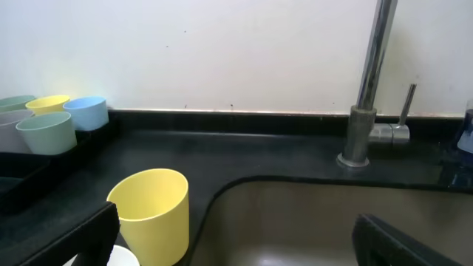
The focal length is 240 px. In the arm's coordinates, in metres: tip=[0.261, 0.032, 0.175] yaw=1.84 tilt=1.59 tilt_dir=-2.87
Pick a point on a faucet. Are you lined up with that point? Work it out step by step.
Faucet: pixel (369, 89)
Where the gripper would land, going straight down: below the image
Error right in the image: about 0.187 m
Error up in the image: about 0.267 m
Image right, in the arm's axes = (cos(yaw), sin(yaw)) = (cos(1.84), sin(1.84)) = (-0.266, 0.964)
Image up, in the arm's axes = (-sin(yaw), cos(yaw)) = (-0.964, -0.266)
Move = error right * image right + error up * image up = 0.187 * (-0.266, 0.964) + 0.267 * (-0.964, -0.266) = (-0.307, 0.109) m
New position = tip + move = (0.261, 0.032) + (-0.307, 0.109) = (-0.046, 0.141) m
Distance to move = sqrt((-0.307)^2 + 0.109^2) = 0.326 m
Lined up (within 0.02 m)? 0.326 >= 0.02, so no
